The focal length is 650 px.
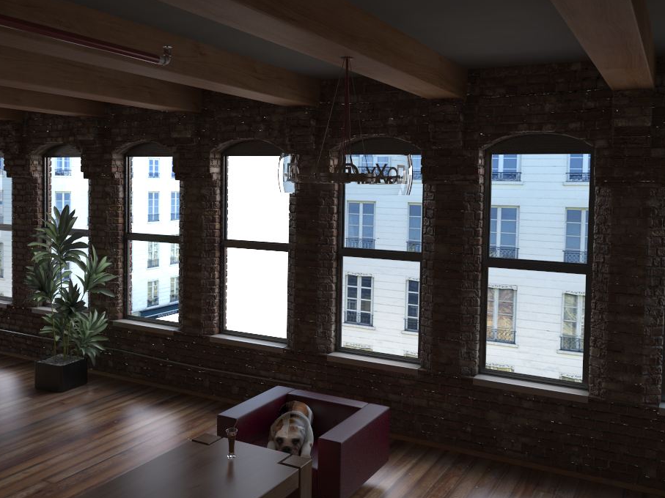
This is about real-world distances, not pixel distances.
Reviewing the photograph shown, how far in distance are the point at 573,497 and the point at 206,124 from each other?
16.1 feet

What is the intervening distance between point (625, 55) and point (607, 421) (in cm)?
306

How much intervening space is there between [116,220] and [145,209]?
0.39 m

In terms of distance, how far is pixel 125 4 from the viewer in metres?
3.68

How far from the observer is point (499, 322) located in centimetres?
582

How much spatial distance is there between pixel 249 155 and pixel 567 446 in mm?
4158

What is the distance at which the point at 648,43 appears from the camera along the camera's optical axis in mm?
3782

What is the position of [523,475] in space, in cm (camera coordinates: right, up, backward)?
(158, -186, -546)

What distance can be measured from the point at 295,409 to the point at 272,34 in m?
3.03

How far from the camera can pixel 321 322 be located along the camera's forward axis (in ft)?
21.4

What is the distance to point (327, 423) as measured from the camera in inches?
211

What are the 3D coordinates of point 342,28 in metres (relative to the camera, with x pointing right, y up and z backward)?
(0.06, 1.21, -3.50)

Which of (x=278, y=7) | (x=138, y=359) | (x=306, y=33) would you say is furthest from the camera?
(x=138, y=359)

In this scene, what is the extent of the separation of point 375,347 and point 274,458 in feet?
7.37

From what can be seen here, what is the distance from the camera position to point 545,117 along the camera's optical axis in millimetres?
5283

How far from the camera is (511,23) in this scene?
395 centimetres

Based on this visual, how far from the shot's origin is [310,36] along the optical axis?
328cm

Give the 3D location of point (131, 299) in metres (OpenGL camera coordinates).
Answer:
(-2.44, -0.62, -7.94)

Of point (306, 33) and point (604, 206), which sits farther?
point (604, 206)

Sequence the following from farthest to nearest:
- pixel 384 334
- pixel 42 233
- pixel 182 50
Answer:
1. pixel 42 233
2. pixel 384 334
3. pixel 182 50

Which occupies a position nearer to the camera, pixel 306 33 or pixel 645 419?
pixel 306 33

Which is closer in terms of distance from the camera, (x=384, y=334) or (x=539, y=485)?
(x=539, y=485)

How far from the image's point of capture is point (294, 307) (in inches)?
261
